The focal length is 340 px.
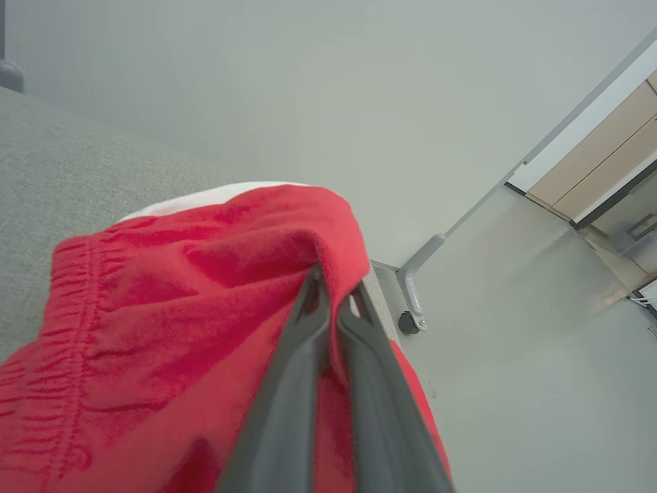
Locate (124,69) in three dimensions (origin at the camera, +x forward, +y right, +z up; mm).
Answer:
(524, -326, 284)

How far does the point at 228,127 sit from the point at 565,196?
11.799 ft

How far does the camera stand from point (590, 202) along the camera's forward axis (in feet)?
11.166

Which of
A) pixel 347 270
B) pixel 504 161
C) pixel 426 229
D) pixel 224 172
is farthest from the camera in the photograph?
pixel 426 229

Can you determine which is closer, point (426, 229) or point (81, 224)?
point (81, 224)

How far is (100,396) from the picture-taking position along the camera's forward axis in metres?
0.097

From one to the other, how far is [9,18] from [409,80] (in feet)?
2.074

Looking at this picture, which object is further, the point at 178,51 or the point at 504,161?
the point at 504,161

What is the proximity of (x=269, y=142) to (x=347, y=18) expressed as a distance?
0.251 meters

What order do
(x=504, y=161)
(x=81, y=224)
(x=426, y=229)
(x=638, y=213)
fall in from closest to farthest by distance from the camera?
(x=81, y=224) < (x=504, y=161) < (x=426, y=229) < (x=638, y=213)

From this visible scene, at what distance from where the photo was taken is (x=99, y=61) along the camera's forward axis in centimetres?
51.0

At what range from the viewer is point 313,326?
0.253 feet

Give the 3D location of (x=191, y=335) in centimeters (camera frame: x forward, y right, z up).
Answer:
(9.7, -4.0, -2.6)

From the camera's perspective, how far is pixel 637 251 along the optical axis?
3.390 m

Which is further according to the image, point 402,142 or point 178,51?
point 402,142

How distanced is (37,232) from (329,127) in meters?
0.539

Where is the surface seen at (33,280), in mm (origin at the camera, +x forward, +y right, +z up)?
(184, -168, -19)

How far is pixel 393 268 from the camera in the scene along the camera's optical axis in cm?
101.0

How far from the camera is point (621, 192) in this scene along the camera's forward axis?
329.5 cm

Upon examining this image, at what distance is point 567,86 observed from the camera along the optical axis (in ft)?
2.228

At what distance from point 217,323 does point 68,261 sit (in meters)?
0.068

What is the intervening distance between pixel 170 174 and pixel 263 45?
0.342 metres

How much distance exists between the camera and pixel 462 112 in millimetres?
683
